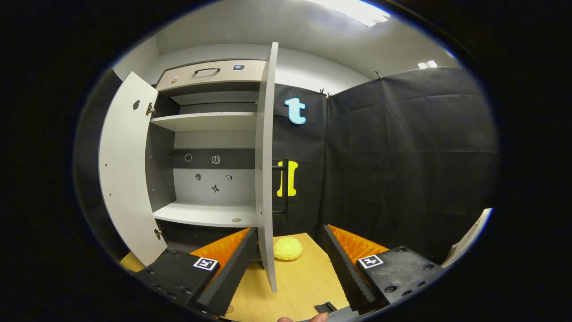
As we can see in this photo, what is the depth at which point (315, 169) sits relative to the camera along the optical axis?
3.962 ft

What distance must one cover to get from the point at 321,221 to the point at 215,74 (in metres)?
1.38

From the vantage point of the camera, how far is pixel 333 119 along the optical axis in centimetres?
120.1

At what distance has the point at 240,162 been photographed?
72.8cm

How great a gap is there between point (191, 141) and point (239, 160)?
0.30 meters

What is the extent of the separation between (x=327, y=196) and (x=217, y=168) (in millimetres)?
897

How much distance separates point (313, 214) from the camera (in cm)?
119.8

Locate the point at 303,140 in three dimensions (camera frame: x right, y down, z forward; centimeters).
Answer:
(14.0, -23.3, 118.2)

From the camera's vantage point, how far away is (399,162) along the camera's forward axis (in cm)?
65.3

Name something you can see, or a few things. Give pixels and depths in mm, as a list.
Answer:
- shelves (206, 214): 512 mm

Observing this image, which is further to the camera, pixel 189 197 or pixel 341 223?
pixel 341 223

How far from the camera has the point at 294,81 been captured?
1.27m

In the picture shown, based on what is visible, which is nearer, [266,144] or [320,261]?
[266,144]

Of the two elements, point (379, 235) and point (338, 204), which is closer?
point (379, 235)

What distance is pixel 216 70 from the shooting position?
0.41 metres

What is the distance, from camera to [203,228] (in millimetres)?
660

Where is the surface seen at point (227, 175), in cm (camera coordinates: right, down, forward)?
(-31.2, 6.5, 70.8)

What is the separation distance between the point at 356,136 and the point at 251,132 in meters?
0.74
